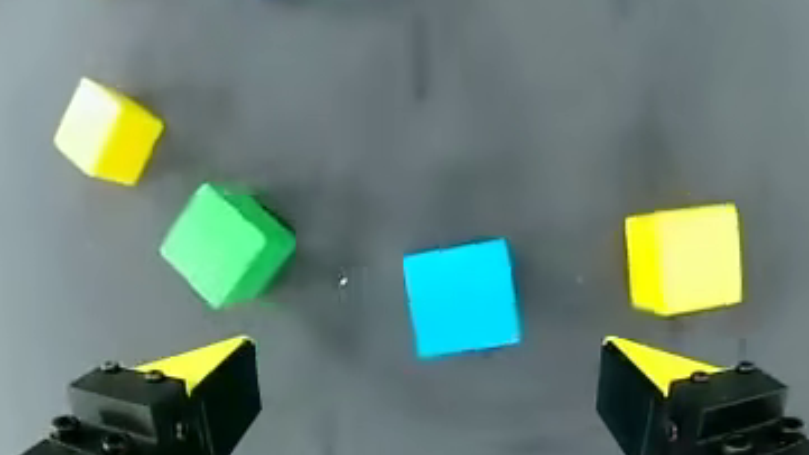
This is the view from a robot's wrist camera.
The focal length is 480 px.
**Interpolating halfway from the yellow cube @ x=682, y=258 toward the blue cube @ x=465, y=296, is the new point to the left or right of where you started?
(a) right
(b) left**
(b)

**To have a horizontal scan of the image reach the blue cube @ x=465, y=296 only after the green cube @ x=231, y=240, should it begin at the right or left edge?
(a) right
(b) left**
(b)

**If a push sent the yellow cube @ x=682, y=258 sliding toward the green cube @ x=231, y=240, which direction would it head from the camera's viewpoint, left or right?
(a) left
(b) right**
(a)

